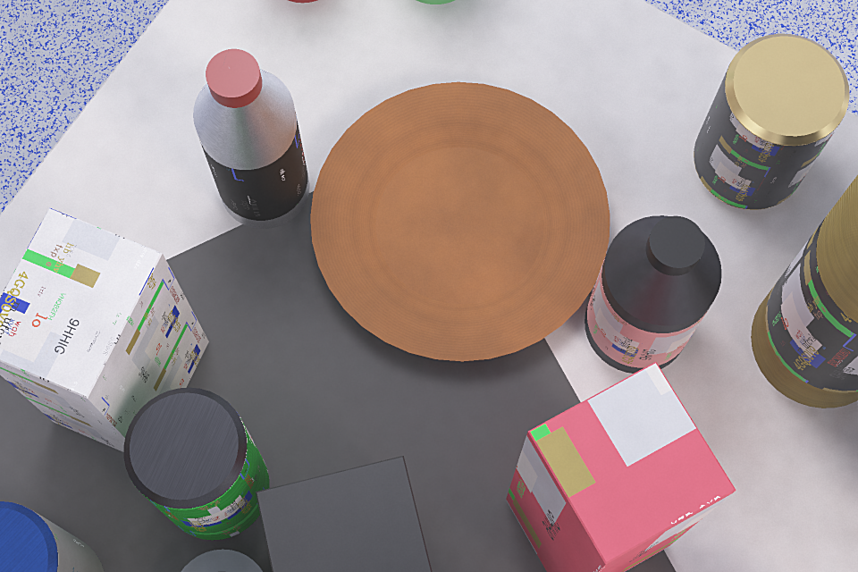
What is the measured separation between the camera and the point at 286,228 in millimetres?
903

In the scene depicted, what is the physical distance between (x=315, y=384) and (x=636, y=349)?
20.3 centimetres

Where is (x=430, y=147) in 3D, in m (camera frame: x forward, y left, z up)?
(0.917, -0.001, 0.092)

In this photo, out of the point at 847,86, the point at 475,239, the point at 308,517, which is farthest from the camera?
the point at 475,239

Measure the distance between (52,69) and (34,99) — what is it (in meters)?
0.052

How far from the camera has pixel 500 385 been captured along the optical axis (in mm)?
870

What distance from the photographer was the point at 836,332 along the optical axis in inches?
29.38

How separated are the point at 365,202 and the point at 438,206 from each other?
0.048 metres

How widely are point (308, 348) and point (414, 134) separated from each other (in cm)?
16.0

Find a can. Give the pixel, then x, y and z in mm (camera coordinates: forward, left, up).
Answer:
(769, 121), at (808, -200, 97)

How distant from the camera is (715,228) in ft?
2.968

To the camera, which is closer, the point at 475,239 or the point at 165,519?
the point at 165,519

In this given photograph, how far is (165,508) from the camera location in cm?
73.6

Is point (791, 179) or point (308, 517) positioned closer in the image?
point (308, 517)

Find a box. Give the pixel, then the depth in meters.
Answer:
(615, 478), 0.657 meters

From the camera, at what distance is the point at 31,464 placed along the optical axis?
33.56 inches

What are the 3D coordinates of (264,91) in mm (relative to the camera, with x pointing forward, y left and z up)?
(780, 93, 110)

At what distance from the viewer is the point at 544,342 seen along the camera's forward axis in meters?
0.879

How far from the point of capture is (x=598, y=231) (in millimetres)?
886
